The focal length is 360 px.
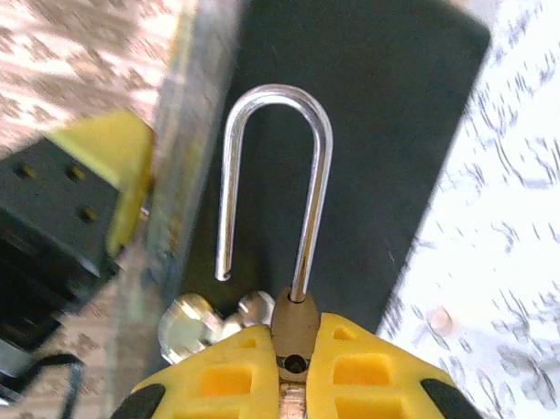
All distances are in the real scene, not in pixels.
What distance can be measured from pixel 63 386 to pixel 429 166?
2.536 ft

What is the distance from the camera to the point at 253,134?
0.095 m

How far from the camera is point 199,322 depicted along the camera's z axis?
10.2 cm

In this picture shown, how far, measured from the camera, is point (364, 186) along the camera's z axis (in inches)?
4.66

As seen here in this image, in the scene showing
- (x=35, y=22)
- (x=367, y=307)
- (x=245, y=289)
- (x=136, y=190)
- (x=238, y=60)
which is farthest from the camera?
(x=35, y=22)

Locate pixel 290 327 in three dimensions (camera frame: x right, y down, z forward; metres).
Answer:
(0.003, 0.028, 0.084)

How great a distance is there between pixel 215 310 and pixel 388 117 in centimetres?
8.0

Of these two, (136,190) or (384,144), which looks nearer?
(384,144)

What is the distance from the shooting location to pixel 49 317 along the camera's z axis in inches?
5.62

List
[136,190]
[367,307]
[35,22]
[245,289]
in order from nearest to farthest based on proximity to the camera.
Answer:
[245,289]
[367,307]
[136,190]
[35,22]

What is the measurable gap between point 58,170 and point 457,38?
0.506 feet

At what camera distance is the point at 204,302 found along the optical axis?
10.3 cm

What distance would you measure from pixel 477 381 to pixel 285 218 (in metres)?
0.075

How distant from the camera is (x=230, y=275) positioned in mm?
105

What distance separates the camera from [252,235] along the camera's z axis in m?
0.105

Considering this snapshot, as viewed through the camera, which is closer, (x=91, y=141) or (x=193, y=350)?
(x=193, y=350)

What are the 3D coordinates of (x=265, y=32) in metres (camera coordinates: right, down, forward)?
(-0.004, -0.045, 0.089)

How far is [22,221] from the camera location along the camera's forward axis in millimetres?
137

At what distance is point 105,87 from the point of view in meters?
0.596

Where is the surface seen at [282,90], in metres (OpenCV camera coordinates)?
(0.001, -0.024, 0.072)

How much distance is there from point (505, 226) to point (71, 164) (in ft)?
0.513

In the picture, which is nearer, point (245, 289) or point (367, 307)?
point (245, 289)

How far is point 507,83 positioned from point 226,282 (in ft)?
0.354
